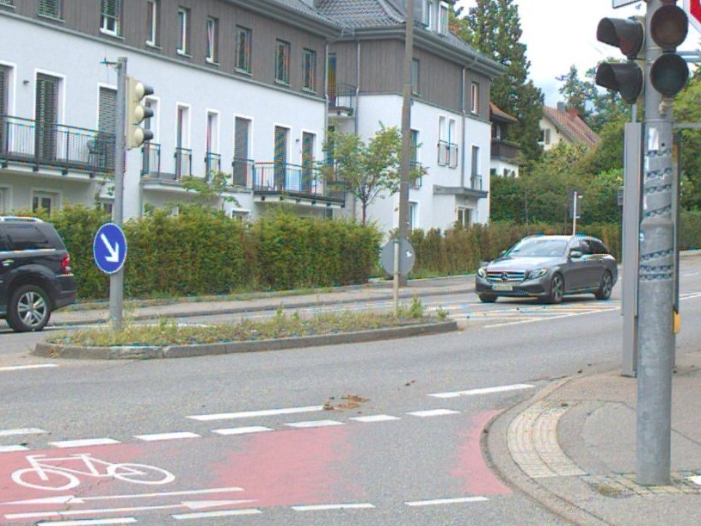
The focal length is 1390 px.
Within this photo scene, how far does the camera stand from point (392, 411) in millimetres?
12531

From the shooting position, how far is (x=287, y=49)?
51.5 meters

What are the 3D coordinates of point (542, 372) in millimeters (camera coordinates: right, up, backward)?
(2212, -1204, -15937)

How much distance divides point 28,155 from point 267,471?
2981 cm

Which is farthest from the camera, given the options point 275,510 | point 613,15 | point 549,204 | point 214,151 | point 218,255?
point 549,204

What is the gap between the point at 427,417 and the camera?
12.0 meters

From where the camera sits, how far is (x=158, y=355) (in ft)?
55.6

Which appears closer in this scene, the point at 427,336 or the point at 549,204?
the point at 427,336

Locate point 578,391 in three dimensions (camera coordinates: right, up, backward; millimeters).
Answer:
(2232, -1195, -13545)

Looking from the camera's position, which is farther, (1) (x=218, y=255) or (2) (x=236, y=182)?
(2) (x=236, y=182)

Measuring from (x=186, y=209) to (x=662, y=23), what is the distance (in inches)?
1203

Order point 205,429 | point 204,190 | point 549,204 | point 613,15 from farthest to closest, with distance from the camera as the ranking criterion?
point 549,204 → point 204,190 → point 205,429 → point 613,15

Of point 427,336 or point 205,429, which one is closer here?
point 205,429

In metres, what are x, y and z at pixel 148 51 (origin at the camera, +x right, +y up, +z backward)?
(-6.20, 6.20, -42.91)

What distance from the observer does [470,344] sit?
64.0 ft

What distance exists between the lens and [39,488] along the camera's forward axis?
28.1ft

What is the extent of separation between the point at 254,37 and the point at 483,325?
90.7ft

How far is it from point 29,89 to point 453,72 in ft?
101

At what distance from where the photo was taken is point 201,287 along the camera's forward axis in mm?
33966

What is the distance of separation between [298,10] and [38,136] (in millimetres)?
14791

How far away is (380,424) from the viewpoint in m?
11.6

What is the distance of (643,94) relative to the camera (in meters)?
8.79

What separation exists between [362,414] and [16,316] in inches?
482
